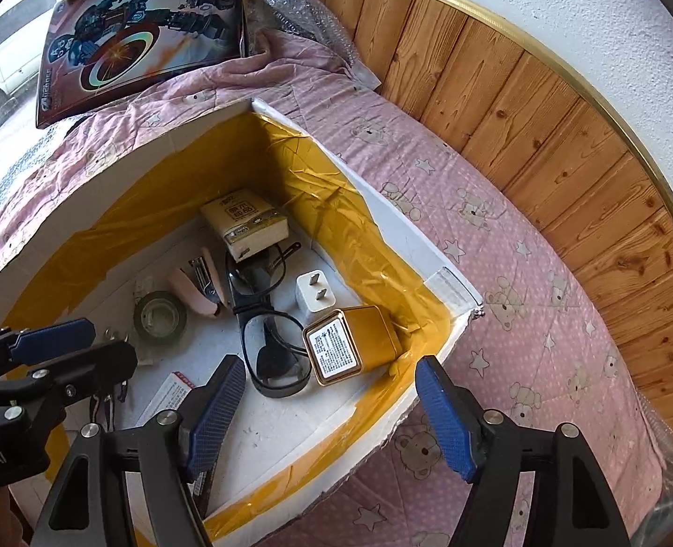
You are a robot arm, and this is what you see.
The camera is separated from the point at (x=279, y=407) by 21.2 centimeters.
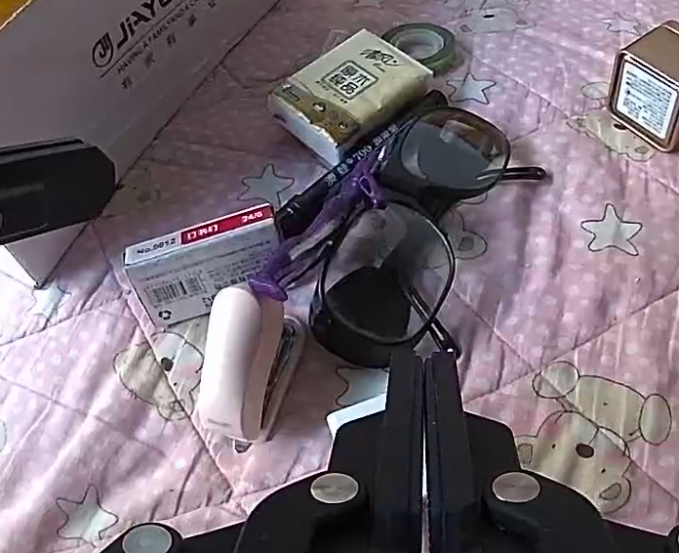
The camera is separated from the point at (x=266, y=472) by 22.4 centimeters.
